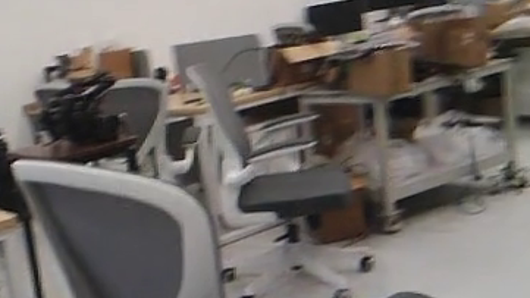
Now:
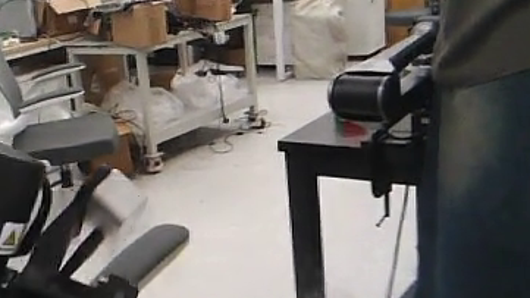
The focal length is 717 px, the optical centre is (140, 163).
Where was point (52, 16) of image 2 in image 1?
[284, 66]
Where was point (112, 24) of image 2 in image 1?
[348, 72]
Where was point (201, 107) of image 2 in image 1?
[448, 162]
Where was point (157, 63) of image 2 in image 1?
[397, 114]
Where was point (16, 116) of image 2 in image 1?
[244, 166]
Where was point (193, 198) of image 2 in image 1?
[437, 262]
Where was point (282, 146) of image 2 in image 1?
out of view
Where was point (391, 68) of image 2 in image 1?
out of view
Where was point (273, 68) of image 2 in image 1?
out of view
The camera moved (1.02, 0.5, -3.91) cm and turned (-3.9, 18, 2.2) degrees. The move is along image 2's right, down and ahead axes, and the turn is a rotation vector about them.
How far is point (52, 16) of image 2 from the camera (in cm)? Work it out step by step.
Same point in image 1: (284, 66)
Lens distortion: small
Corrected for the turn = (284, 66) rotated by (3.9, -18, -2.2) degrees = (52, 16)
Disparity in x = 52 − 52 = 0 px, too small to triangulate
Depth ≈ 396.0 cm
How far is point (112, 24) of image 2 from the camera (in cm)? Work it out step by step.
Same point in image 1: (348, 72)
Lens distortion: small
Corrected for the turn = (348, 72) rotated by (3.9, -18, -2.2) degrees = (114, 23)
Disparity in x = 114 − 112 = 2 px, too small to triangulate
Depth ≈ 369.7 cm
